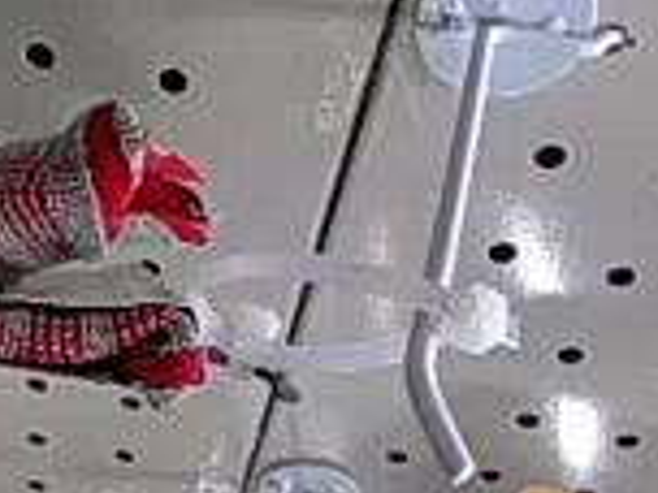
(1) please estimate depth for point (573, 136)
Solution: 8.1 in
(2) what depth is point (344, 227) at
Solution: 8.9 in
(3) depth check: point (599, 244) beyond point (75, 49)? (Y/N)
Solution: Y
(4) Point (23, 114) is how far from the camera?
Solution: 8.2 in
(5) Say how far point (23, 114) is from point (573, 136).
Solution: 4.7 in
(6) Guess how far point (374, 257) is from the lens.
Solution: 9.1 in
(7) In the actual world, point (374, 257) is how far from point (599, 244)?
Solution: 2.0 in
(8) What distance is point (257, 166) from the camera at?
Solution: 8.5 in
